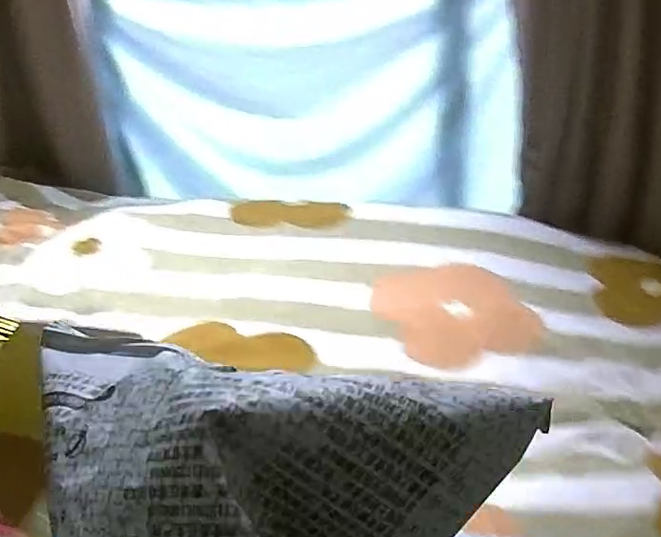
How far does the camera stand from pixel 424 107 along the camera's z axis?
144.8 cm

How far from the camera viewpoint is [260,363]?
33.23 inches

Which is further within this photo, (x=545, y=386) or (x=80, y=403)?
(x=545, y=386)

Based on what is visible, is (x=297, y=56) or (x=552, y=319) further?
(x=297, y=56)

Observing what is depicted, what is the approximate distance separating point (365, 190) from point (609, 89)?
70.5cm

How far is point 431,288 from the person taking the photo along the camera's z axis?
1001 millimetres

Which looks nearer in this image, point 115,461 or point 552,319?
point 115,461

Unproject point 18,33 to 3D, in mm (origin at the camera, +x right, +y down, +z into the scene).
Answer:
(-797, -702, 1366)

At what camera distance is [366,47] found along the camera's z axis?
55.18 inches

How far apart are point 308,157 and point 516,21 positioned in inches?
26.25

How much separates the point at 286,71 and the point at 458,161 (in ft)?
1.60

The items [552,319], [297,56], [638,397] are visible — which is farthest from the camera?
[297,56]

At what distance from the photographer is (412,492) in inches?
3.39

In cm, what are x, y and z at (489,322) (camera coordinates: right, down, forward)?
(25.7, 7.7, 92.6)

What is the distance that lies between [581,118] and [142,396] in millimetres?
1301

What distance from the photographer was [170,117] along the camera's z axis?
1.58 m

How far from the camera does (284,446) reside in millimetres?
82

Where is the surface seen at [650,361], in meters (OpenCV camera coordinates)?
(0.515, 0.113, 0.832)

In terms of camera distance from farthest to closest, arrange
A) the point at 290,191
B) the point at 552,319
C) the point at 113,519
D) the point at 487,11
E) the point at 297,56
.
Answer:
the point at 290,191 > the point at 297,56 > the point at 487,11 > the point at 552,319 > the point at 113,519

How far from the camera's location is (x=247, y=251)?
1.13 meters

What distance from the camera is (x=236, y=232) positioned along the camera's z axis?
119.0 centimetres

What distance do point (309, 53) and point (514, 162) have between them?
1.838 feet

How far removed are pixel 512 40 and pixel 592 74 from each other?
187mm
